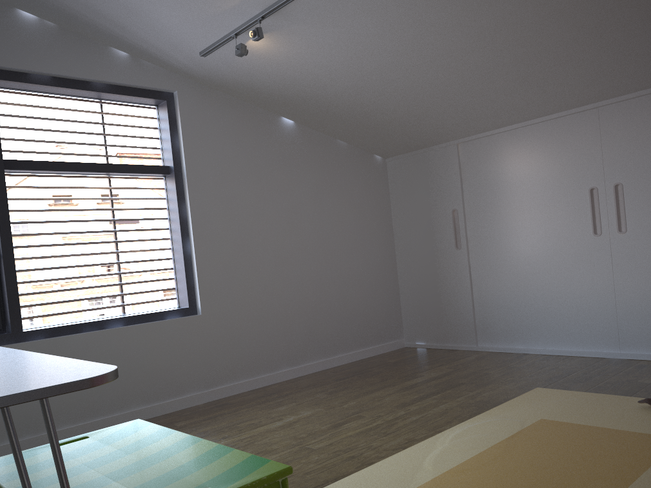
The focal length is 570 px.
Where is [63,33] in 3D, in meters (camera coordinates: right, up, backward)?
(-1.55, 1.25, -3.45)

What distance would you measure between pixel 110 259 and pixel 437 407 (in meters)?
2.24

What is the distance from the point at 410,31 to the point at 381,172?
2.11 metres

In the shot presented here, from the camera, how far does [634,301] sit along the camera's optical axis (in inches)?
151

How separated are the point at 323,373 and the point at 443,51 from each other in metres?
2.47

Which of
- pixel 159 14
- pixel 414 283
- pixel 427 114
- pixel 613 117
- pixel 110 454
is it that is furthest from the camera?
pixel 414 283

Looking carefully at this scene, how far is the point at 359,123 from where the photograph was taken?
456cm

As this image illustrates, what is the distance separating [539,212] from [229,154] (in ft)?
7.66

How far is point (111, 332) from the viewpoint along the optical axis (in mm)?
3457

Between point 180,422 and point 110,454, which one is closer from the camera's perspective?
point 110,454

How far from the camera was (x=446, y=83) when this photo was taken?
3812 mm

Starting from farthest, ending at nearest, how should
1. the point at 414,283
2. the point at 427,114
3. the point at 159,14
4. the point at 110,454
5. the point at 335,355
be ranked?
the point at 414,283, the point at 335,355, the point at 427,114, the point at 159,14, the point at 110,454

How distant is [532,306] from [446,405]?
1571 millimetres

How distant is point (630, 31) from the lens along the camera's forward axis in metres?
3.11

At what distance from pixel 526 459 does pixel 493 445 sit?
21cm

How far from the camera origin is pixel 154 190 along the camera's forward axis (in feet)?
12.9

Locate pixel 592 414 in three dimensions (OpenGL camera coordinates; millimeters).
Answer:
(1291, -826, -2726)

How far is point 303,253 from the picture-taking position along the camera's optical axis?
4558 millimetres

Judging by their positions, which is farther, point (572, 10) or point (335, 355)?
point (335, 355)

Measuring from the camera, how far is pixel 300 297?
14.7 feet

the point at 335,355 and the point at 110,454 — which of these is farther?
the point at 335,355

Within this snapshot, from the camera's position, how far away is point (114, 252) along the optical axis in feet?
12.1

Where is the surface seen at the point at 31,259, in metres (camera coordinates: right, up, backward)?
(-1.73, -0.09, -3.36)
